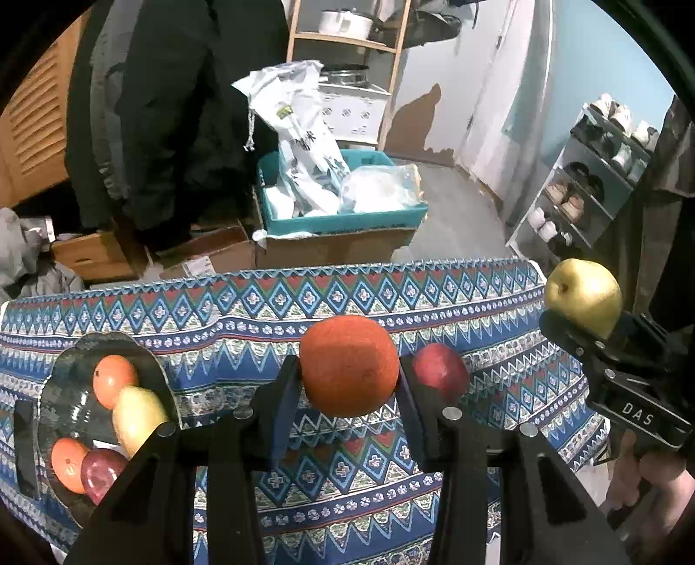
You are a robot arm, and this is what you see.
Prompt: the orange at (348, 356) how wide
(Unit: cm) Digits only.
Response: 3.8

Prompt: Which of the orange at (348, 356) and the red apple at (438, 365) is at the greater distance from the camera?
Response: red apple

